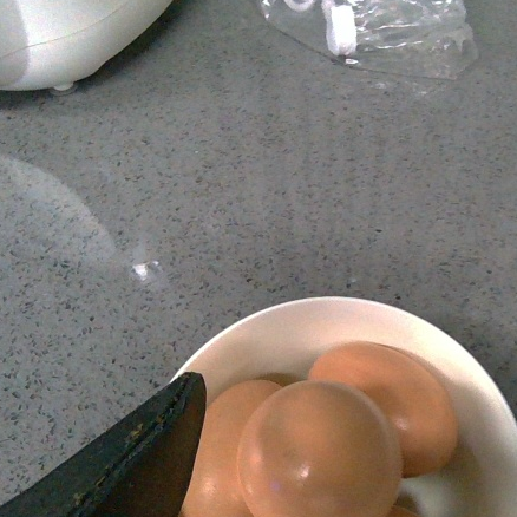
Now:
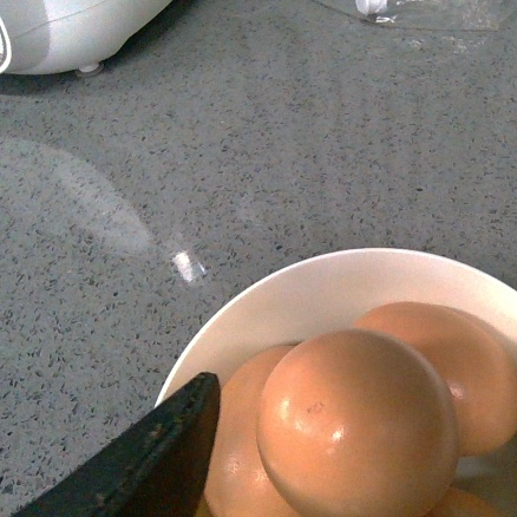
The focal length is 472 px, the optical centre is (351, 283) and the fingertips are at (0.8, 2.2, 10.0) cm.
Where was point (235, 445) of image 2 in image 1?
[213, 471]
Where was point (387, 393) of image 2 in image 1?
[345, 440]
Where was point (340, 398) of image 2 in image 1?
[308, 445]
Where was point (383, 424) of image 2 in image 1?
[341, 465]
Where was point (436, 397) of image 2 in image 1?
[384, 440]
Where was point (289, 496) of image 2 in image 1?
out of view
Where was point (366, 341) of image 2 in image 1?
[329, 396]
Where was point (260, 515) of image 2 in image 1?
out of view
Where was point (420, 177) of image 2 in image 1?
[380, 219]
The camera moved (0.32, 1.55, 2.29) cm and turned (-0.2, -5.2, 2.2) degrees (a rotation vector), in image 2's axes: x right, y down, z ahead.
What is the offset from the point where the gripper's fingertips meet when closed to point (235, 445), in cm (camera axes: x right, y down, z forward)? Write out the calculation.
Same point in image 1: (213, 471)
Lens distortion: small
Corrected for the turn = (213, 471) rotated by (0.2, 5.2, -2.2) degrees = (266, 469)
Parallax in x = 266 − 235 = 31 px
Pixels from centre = 266 − 351 = -85 px
Depth = (focal length × move right − pixels from centre × move ahead) / parallax = (472 × 0.32 − (-85) × 2.29) / 31 = (151.04 − (-194.65)) / 31 = 345.69 / 31 = 11.2 cm
Right of the camera = (x − centre x) × depth / focal length = (235 − 351) × 11.2 / 472 = -2.8 cm
Down from the camera = (y − centre y) × depth / focal length = (445 − 283) × 11.2 / 472 = 3.8 cm
Offset = (right, down, depth) − fingertips = (-2.8, 3.8, 11.2) − (0.8, 2.2, 10.0) = (-3.6, 1.6, 1.2) cm
Is that point where the fingertips would close? no
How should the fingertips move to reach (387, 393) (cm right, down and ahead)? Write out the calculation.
Same point in image 1: (345, 440)
Lens distortion: small
Corrected for the turn = (345, 440) rotated by (0.2, 5.2, -2.2) degrees = (394, 438)
Parallax in y = 438 − 393 = 45 px
Pixels from centre = 438 − 283 = 155 px
Depth = (focal length × move down − pixels from centre × move ahead) / parallax = (472 × 1.55 − 155 × 2.29) / 45 = (731.6 − 354.95) / 45 = 376.65 / 45 = 8.4 cm
Right of the camera = (x − centre x) × depth / focal length = (387 − 351) × 8.4 / 472 = 0.6 cm
Down from the camera = (y − centre y) × depth / focal length = (393 − 283) × 8.4 / 472 = 2.0 cm
Offset = (right, down, depth) − fingertips = (0.6, 2.0, 8.4) − (0.8, 2.2, 10.0) = (-0.2, -0.2, -1.6) cm
Is that point where the fingertips would close? maybe
